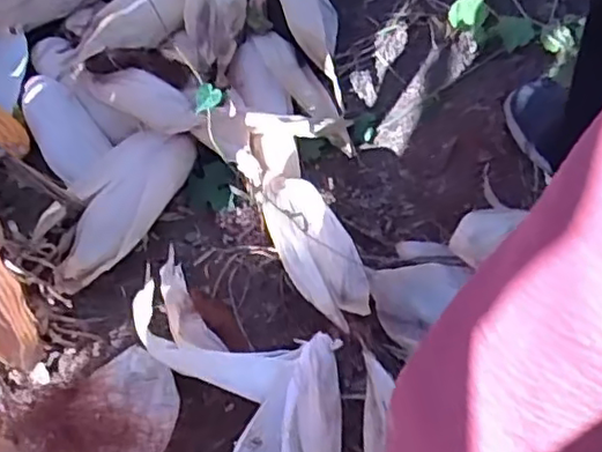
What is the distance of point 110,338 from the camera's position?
2.097ft

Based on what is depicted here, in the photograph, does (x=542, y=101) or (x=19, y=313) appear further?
(x=542, y=101)

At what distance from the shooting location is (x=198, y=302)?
2.152ft

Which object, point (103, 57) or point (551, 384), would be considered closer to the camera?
point (551, 384)

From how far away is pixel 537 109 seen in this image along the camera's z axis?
2.412 feet

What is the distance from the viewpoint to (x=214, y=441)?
578 mm

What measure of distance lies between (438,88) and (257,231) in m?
0.270

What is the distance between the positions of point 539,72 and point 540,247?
571mm

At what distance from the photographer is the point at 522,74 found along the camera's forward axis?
2.593ft

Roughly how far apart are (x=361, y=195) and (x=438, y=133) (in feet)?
0.366

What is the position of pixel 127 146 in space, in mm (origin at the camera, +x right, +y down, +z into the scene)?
(-189, -87, 756)

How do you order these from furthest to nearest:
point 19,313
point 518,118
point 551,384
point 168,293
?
point 518,118 > point 168,293 > point 19,313 > point 551,384

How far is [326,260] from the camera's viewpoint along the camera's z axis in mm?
677

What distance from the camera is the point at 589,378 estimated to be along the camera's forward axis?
289 mm

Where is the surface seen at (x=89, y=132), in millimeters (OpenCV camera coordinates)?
(-234, -104, 769)

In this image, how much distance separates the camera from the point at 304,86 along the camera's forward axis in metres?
0.778

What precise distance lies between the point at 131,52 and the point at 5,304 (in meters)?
0.366

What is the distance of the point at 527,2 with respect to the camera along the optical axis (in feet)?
2.692

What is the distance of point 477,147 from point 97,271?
0.417 m

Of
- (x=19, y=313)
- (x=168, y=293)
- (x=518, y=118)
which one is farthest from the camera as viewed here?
(x=518, y=118)

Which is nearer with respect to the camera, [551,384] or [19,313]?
[551,384]

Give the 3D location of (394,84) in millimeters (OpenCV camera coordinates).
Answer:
(111, -168, 820)

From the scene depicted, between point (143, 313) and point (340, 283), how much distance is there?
182 millimetres
